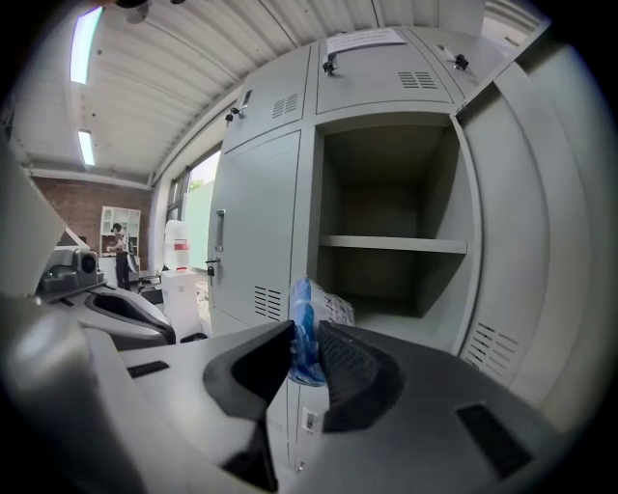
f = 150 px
Find a blue-and-white packet and give the pixel. If it isn't there, say "none".
=> (306, 333)
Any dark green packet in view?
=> no
